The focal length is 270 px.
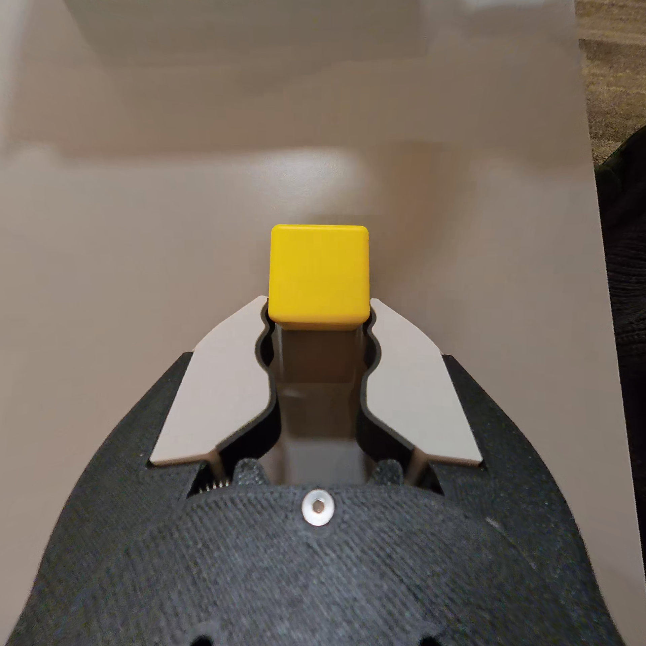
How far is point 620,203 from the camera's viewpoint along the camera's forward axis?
0.711ft

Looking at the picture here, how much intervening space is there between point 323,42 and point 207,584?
0.284 m

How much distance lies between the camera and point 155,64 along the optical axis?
0.609 ft

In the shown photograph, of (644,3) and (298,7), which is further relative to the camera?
(644,3)

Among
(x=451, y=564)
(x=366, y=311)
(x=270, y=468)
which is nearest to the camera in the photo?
(x=451, y=564)

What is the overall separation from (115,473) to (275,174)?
0.554 feet

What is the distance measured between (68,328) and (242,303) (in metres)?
0.094

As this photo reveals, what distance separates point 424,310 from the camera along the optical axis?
0.154 m

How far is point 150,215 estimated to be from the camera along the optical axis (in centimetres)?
16.2

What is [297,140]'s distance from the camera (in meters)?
0.176

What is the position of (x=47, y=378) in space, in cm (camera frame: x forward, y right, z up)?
(14.2, -14.4, -2.9)

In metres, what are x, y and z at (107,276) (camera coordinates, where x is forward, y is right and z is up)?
(0.154, -0.122, 0.027)

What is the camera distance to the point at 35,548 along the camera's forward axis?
0.411 ft

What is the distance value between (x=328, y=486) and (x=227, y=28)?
0.305 meters

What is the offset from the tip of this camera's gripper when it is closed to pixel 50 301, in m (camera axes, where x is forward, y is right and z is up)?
(0.006, -0.149, 0.002)

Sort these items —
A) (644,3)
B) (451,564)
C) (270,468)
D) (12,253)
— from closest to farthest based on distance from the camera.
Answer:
(451,564), (270,468), (12,253), (644,3)

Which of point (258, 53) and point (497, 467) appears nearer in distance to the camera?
point (497, 467)

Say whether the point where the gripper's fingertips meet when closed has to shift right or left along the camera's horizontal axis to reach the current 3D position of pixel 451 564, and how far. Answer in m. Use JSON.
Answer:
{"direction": "right", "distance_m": 0.022}

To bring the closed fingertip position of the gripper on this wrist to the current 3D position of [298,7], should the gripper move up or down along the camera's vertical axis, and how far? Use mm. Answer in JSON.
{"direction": "up", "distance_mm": 222}

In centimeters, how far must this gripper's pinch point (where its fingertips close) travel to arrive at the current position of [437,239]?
8.4

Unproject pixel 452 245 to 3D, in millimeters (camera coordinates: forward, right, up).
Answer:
(163, 78, 46)

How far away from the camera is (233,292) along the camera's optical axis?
15.4 centimetres

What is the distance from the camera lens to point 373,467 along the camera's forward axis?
13.6 cm

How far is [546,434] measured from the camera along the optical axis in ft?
0.463

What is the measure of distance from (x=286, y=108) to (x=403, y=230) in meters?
0.115

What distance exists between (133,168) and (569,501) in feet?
1.001

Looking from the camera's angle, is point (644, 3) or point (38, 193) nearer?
point (38, 193)
